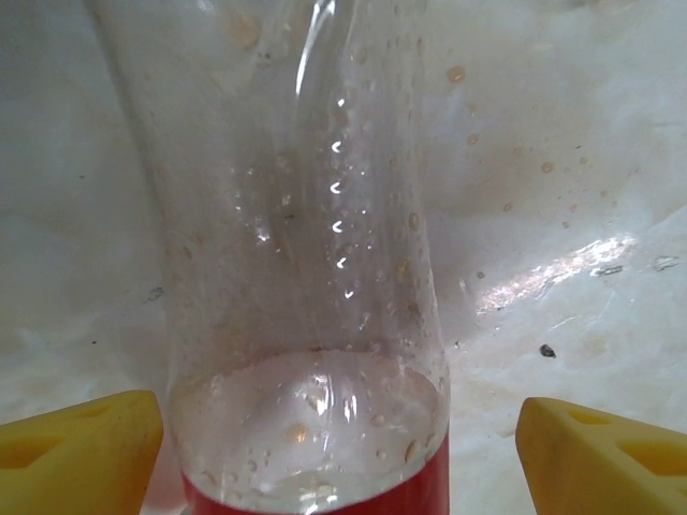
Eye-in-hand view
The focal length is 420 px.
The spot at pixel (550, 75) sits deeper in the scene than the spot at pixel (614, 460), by 0.05 m.
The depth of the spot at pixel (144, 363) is 0.13 m.
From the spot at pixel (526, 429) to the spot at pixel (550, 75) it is 0.09 m.
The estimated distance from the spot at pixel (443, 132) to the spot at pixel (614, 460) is 0.08 m.
